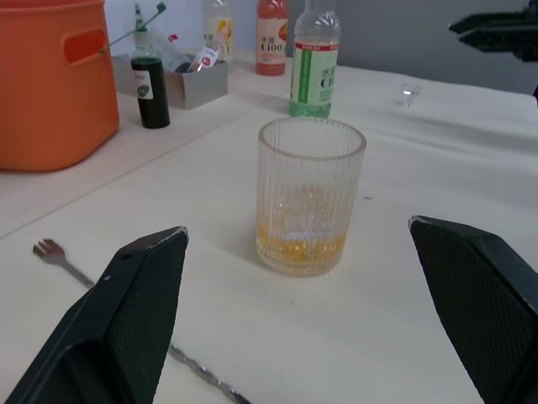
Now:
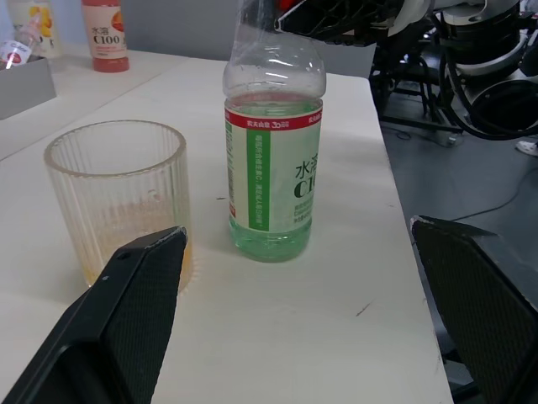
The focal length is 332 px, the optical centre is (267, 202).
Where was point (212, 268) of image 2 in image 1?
[355, 256]
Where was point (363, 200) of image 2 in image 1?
[517, 226]
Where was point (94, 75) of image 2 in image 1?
[256, 77]
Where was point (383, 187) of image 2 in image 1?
out of view
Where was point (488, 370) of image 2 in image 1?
on the gripper
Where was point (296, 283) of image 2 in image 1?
hidden
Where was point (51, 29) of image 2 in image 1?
[230, 38]
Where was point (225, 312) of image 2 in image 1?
[366, 296]
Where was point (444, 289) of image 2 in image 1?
on the gripper
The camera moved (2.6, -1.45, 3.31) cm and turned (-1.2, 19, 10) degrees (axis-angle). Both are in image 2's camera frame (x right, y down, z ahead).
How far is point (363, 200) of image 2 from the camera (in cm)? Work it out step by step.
In image 1: (517, 226)
Lens distortion: too large to triangulate
Depth: about 31.5 cm
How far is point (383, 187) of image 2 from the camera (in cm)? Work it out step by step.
In image 1: out of view, so can't triangulate
Depth: about 33.9 cm
